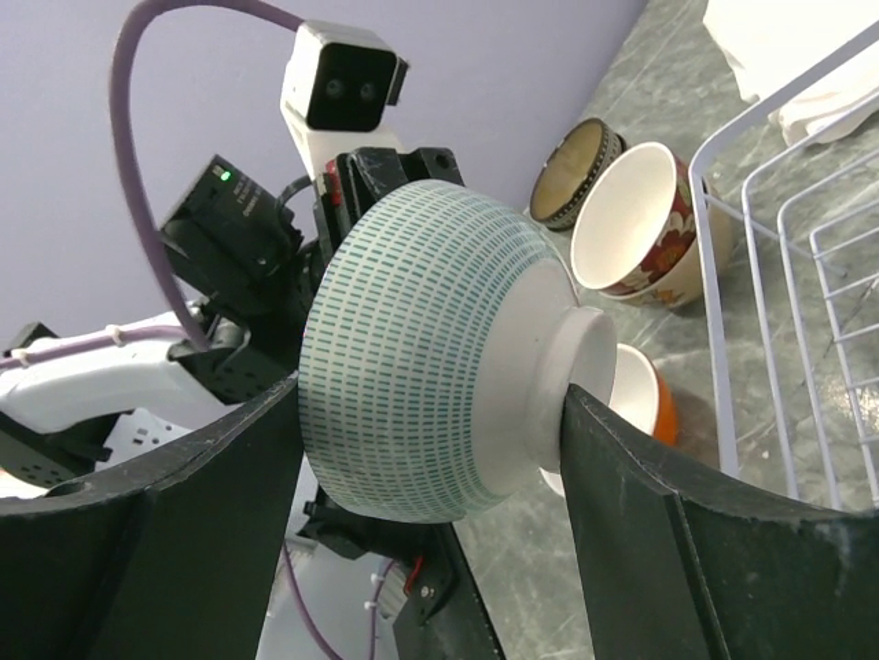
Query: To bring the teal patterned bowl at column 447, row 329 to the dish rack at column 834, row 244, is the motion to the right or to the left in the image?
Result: Right.
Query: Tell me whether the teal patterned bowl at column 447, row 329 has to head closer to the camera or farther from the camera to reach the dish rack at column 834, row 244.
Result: Farther.
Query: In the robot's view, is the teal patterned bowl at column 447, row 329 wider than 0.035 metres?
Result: Yep.
